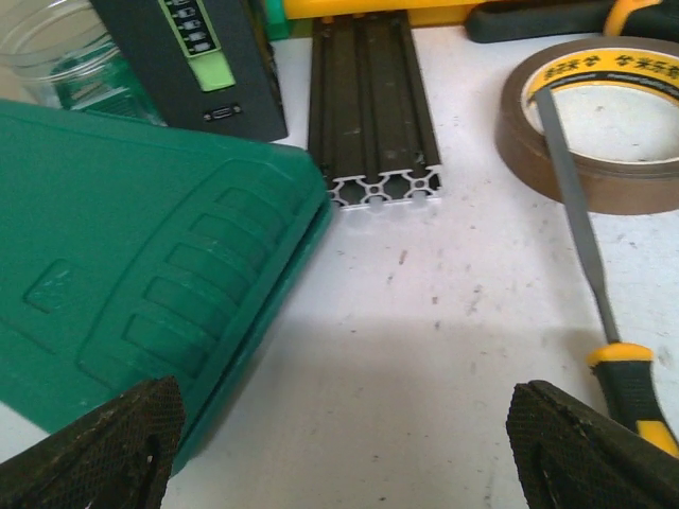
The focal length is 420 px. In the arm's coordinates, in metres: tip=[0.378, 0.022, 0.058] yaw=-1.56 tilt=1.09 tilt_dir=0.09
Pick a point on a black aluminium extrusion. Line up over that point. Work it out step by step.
Black aluminium extrusion: pixel (373, 148)
Where the gripper would land: (374, 451)
Offset right in the image ≈ 0.006 m
Offset up in the image ≈ 0.123 m
Image right, in the arm's axes = (cos(yaw), sin(yaw)) = (cos(-1.56), sin(-1.56)) = (0.011, -1.000)
Image up, in the arm's axes = (-sin(yaw), cos(yaw)) = (1.000, 0.011)
Move = offset right * image right + offset up * image up = 0.006 * (0.011, -1.000) + 0.123 * (1.000, 0.011) = (0.123, -0.005) m
Target = tip + move = (0.378, 0.022) + (0.123, -0.005) = (0.501, 0.017) m
Length of the move = sqrt(0.123^2 + (-0.005)^2) = 0.123 m
Lined up before moving (within 0.02 m)? 0.123 >= 0.02, so no
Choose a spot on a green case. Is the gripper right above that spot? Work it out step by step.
Green case: pixel (159, 244)
Where the gripper would land: (374, 451)
Offset right in the image ≈ -0.063 m
Offset up in the image ≈ 0.055 m
Image right, in the arm's axes = (cos(yaw), sin(yaw)) = (cos(-1.56), sin(-1.56)) = (0.011, -1.000)
Image up, in the arm's axes = (-sin(yaw), cos(yaw)) = (1.000, 0.011)
Move = offset right * image right + offset up * image up = -0.063 * (0.011, -1.000) + 0.055 * (1.000, 0.011) = (0.054, 0.064) m
Target = tip + move = (0.378, 0.022) + (0.054, 0.064) = (0.432, 0.086) m
Length of the move = sqrt(0.054^2 + 0.064^2) = 0.084 m
Lined up (within 0.02 m)? 0.084 >= 0.02, so no
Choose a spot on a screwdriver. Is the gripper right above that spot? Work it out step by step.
Screwdriver: pixel (621, 365)
Where the gripper would land: (374, 451)
Offset right in the image ≈ 0.076 m
Offset up in the image ≈ 0.017 m
Image right, in the arm's axes = (cos(yaw), sin(yaw)) = (cos(-1.56), sin(-1.56)) = (0.011, -1.000)
Image up, in the arm's axes = (-sin(yaw), cos(yaw)) = (1.000, 0.011)
Move = offset right * image right + offset up * image up = 0.076 * (0.011, -1.000) + 0.017 * (1.000, 0.011) = (0.018, -0.076) m
Target = tip + move = (0.378, 0.022) + (0.018, -0.076) = (0.396, -0.054) m
Length of the move = sqrt(0.018^2 + (-0.076)^2) = 0.078 m
Lined up (within 0.02 m)? 0.078 >= 0.02, so no
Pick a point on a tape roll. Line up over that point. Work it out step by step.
Tape roll: pixel (621, 188)
Where the gripper would land: (374, 451)
Offset right in the image ≈ 0.100 m
Offset up in the image ≈ 0.086 m
Image right, in the arm's axes = (cos(yaw), sin(yaw)) = (cos(-1.56), sin(-1.56)) = (0.011, -1.000)
Image up, in the arm's axes = (-sin(yaw), cos(yaw)) = (1.000, 0.011)
Move = offset right * image right + offset up * image up = 0.100 * (0.011, -1.000) + 0.086 * (1.000, 0.011) = (0.087, -0.099) m
Target = tip + move = (0.378, 0.022) + (0.087, -0.099) = (0.465, -0.077) m
Length of the move = sqrt(0.087^2 + (-0.099)^2) = 0.132 m
Lined up before moving (within 0.02 m)? 0.132 >= 0.02, so no
